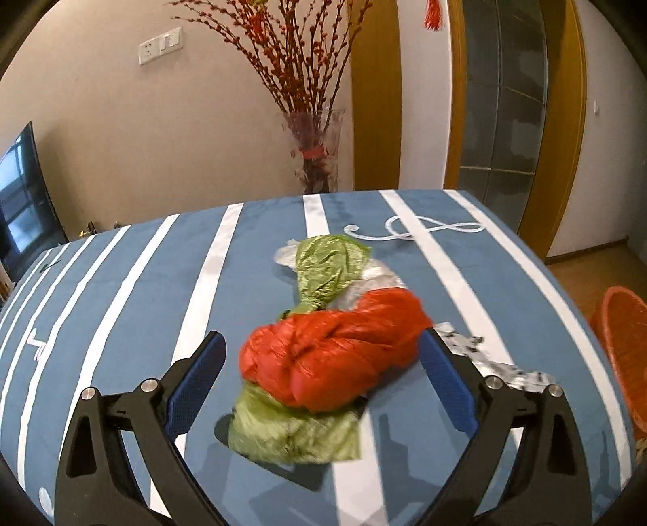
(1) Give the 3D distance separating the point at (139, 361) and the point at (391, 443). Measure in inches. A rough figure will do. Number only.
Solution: 9
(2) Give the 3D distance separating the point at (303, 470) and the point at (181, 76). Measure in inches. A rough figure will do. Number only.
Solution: 34
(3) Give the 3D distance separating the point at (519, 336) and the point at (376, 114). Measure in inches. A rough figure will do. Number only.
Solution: 28
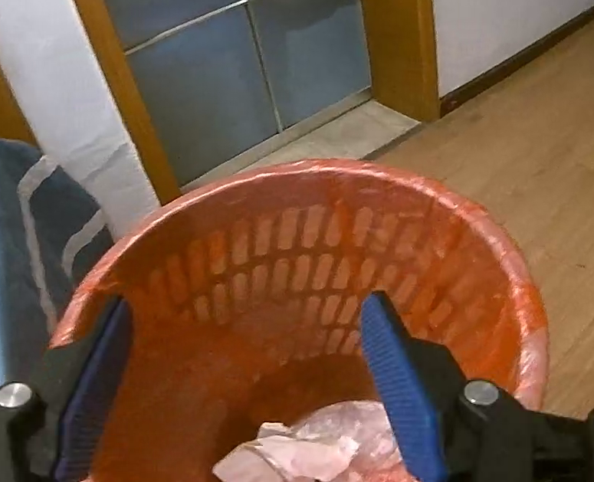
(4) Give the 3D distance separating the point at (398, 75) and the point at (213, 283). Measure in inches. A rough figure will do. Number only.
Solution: 55
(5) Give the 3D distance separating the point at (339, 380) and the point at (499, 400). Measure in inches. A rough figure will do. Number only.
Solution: 16
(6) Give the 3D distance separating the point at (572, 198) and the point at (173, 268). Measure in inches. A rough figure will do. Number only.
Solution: 51
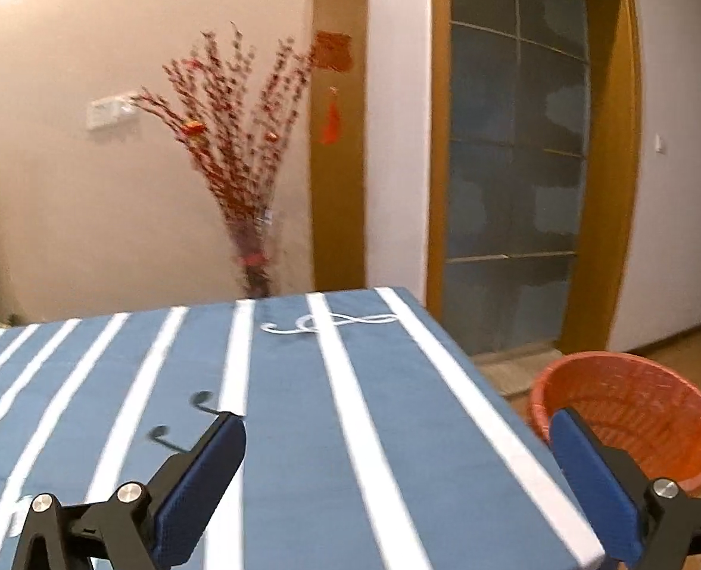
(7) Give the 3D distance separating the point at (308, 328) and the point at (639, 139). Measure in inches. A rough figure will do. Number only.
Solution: 62
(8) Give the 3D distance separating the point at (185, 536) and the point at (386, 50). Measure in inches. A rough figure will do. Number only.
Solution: 44
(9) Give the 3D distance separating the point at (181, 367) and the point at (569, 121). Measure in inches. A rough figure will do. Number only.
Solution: 69
